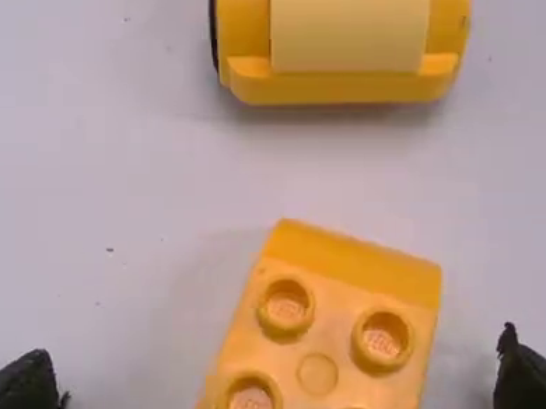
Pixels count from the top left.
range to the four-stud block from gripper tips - 0.6 inches
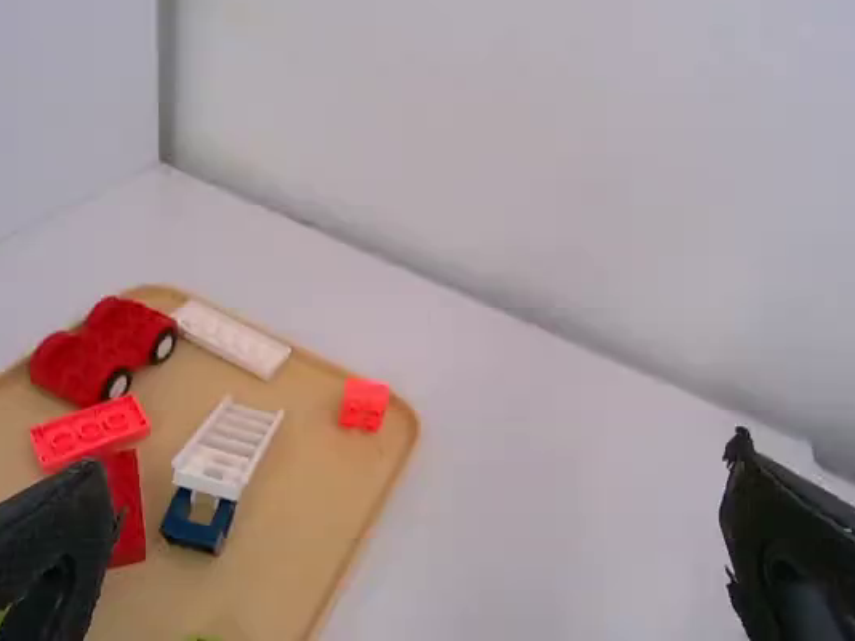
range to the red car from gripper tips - 15.7 inches
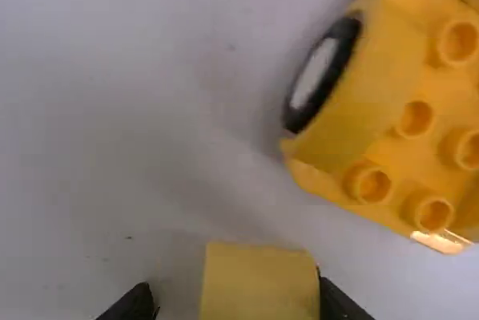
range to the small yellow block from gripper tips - 0.7 inches
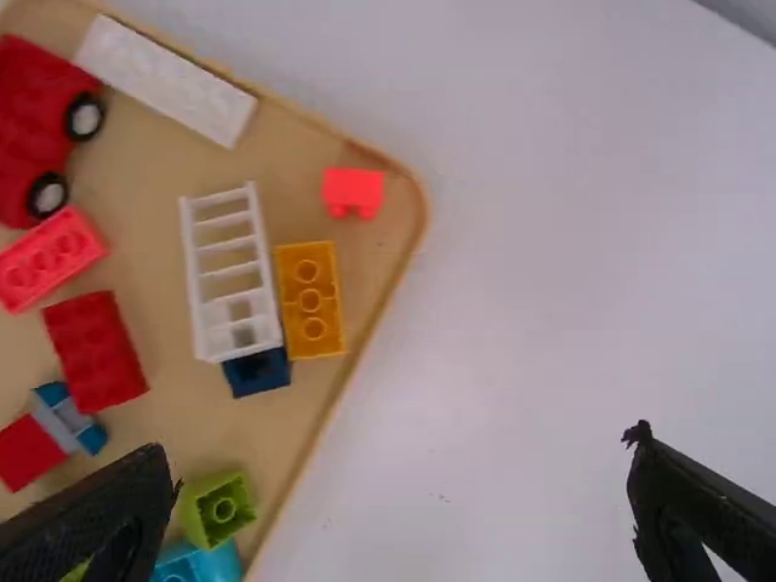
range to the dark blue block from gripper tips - 7.1 inches
